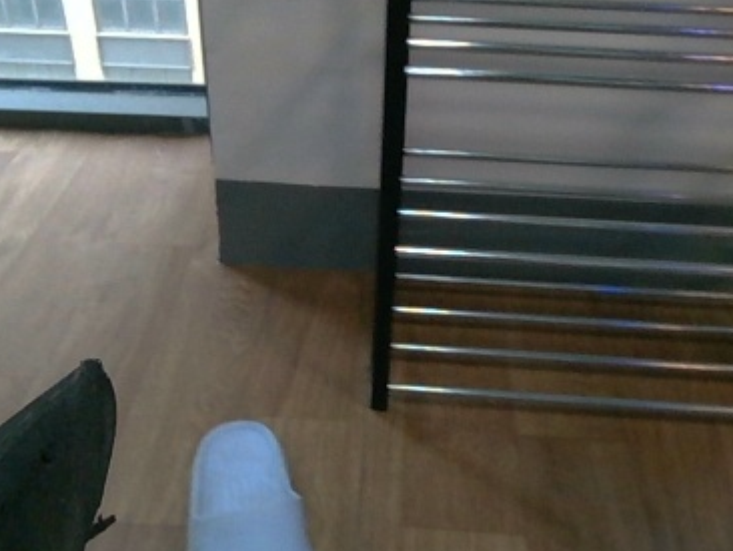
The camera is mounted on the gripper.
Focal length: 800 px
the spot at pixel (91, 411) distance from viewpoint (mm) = 92
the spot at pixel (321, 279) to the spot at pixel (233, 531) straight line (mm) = 363
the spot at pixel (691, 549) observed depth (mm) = 669
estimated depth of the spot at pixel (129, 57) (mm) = 1461
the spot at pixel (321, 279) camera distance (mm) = 939
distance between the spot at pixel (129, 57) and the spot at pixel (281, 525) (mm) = 1083
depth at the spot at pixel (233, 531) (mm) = 637
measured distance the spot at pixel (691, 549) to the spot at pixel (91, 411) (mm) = 681
